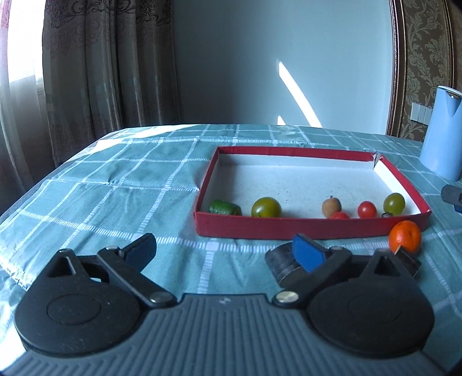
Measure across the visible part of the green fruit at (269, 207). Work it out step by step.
True size ≈ 3.2 cm
Edges: (252, 207), (281, 207)
Apparent size = 281 - 252 = 29 px
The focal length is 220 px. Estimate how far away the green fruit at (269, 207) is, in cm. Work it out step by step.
Depth = focal length × true size / apparent size = 220 × 3.2 / 29 = 24.3 cm
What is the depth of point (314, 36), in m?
0.829
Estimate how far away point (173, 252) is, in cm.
20.9
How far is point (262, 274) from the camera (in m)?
0.186
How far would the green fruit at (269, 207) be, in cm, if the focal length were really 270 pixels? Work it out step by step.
Depth = focal length × true size / apparent size = 270 × 3.2 / 29 = 29.8 cm
